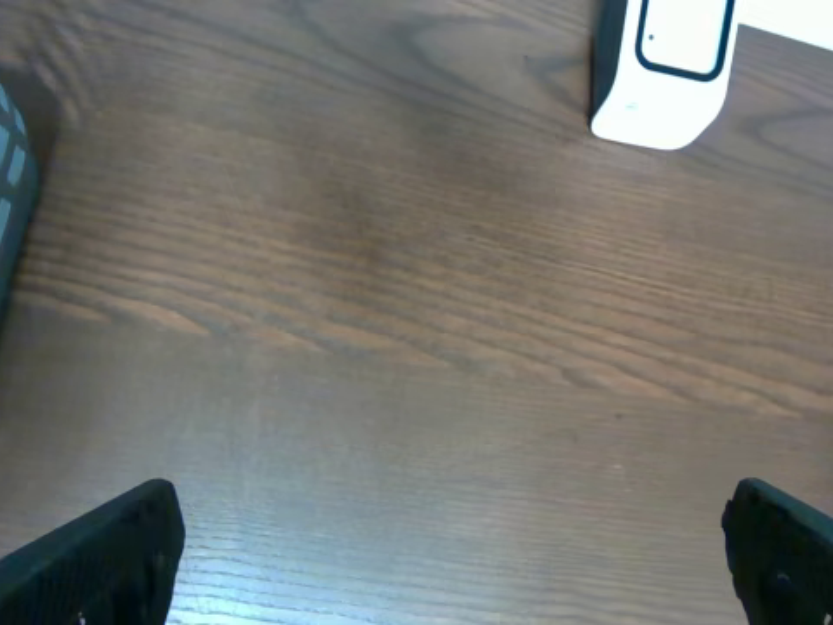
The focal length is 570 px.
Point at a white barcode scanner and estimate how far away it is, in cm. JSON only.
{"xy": [665, 40], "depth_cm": 40.0}
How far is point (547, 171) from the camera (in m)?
0.440
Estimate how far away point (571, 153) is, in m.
0.448
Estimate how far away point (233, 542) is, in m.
0.343
